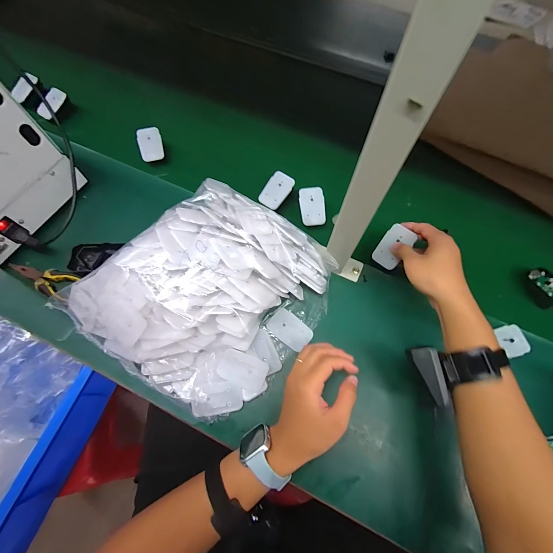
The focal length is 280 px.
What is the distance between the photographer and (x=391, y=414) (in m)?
0.39

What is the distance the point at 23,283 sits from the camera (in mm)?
449

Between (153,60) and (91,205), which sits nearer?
(91,205)

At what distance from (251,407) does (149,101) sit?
1754mm

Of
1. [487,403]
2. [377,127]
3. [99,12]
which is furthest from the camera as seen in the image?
[99,12]

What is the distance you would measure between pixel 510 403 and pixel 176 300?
39.1 centimetres

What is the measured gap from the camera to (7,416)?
1.744 feet

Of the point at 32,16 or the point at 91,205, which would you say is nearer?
the point at 91,205

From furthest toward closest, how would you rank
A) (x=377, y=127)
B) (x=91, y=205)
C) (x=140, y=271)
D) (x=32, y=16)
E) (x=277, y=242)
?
1. (x=32, y=16)
2. (x=91, y=205)
3. (x=277, y=242)
4. (x=140, y=271)
5. (x=377, y=127)

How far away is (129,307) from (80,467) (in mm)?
469

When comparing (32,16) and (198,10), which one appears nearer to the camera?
(32,16)

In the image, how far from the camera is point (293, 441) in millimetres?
323

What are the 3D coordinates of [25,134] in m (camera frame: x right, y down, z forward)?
(-0.365, -0.207, 0.404)

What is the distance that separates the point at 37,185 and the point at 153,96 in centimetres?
140.1

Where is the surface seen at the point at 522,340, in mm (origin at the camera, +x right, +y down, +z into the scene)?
(382, 99, 430)

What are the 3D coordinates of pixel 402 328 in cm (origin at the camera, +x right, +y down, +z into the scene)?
(19.2, 7.9, 42.3)

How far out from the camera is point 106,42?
4.110ft

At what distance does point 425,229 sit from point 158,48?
1.70 m

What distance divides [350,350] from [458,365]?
145 mm

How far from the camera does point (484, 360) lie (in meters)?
0.30

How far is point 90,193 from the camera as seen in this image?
536 mm

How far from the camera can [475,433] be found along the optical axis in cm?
30.5

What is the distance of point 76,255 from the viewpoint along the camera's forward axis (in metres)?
0.45
